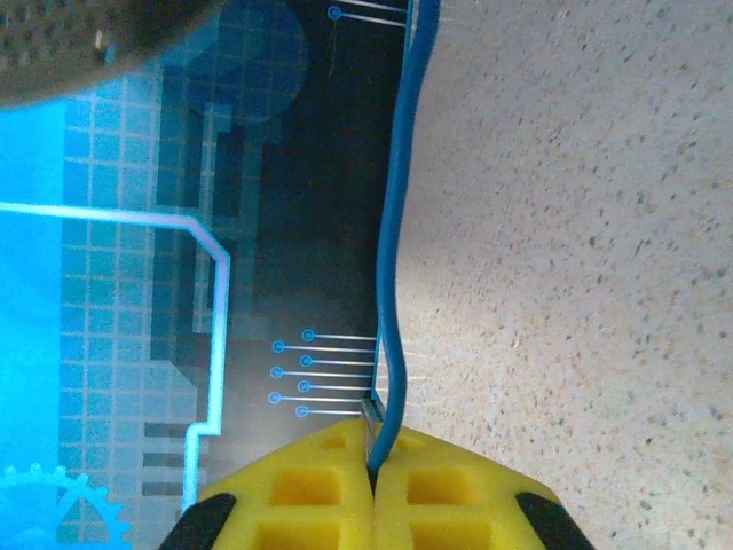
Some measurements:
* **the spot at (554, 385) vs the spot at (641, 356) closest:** the spot at (641, 356)
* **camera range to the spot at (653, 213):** 14.6 cm
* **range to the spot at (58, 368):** 57.5 cm
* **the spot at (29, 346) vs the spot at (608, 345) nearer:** the spot at (608, 345)
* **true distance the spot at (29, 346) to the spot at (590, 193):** 66.1 cm
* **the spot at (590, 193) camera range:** 17.9 cm
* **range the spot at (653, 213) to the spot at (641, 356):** 4.7 cm
